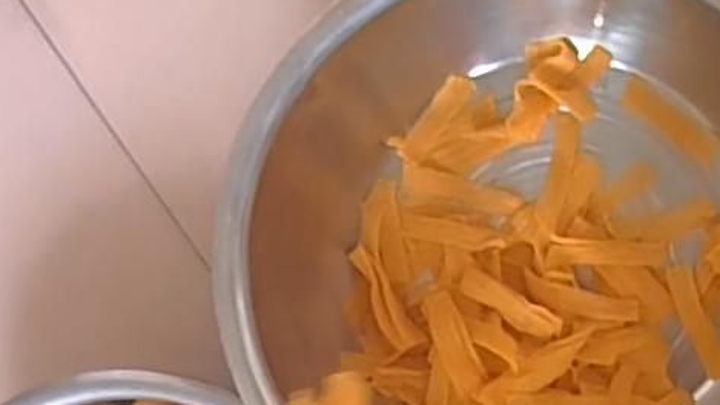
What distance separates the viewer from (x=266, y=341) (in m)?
1.023

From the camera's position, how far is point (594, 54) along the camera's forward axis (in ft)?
3.039

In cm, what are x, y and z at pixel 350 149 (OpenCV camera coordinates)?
(-0.5, -5.8, 100.0)

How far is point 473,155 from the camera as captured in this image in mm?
969

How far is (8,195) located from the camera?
1186 mm

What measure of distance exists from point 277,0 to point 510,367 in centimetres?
50.4

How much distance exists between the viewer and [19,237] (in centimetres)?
119.8

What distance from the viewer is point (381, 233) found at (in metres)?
1.001

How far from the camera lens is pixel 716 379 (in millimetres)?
881

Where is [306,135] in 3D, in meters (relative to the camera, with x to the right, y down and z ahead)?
(-0.052, -0.071, 0.976)

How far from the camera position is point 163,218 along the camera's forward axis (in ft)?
3.680

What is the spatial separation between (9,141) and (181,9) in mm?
274

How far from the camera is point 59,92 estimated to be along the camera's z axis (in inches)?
44.75

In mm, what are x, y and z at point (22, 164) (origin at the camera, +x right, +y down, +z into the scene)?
(-398, -41, 1166)
